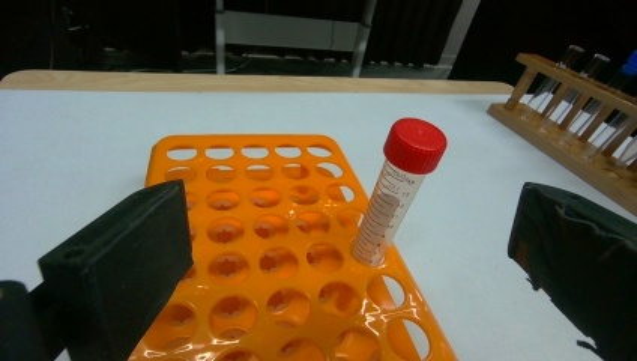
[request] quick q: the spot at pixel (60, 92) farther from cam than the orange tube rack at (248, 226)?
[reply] yes
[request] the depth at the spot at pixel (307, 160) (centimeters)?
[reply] Maybe 21.7 centimeters.
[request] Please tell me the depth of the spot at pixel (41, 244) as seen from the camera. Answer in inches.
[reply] It's roughly 7.4 inches from the lens.
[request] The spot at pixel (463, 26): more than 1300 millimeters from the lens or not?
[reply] yes
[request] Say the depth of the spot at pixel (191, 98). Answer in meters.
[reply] Close to 0.351 meters.
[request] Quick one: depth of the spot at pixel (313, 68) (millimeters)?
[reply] About 2132 millimeters.
